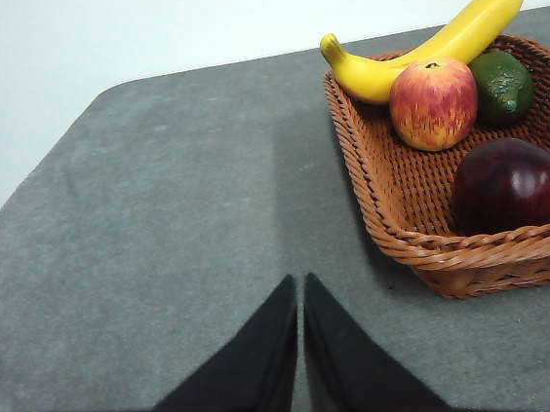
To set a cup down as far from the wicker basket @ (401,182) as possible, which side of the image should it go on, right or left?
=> left
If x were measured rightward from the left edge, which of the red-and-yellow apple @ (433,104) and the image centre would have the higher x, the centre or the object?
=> the object
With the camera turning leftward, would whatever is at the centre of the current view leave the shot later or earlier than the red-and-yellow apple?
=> later
